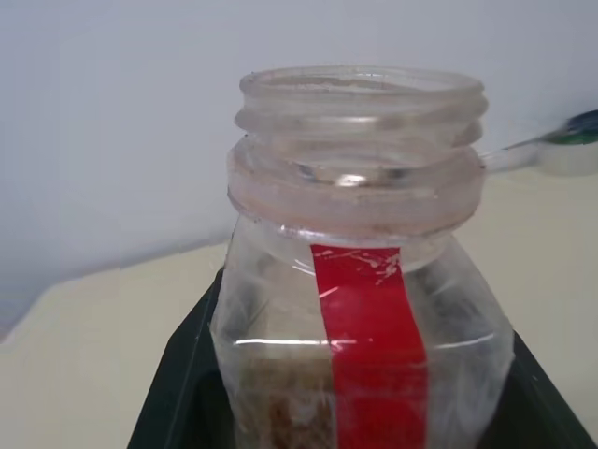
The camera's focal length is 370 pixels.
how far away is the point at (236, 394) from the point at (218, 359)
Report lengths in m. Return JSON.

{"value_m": 0.007}

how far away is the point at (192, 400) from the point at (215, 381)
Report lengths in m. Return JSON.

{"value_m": 0.005}

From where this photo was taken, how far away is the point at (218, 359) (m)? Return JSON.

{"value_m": 0.062}

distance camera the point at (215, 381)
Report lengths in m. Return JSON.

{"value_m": 0.062}

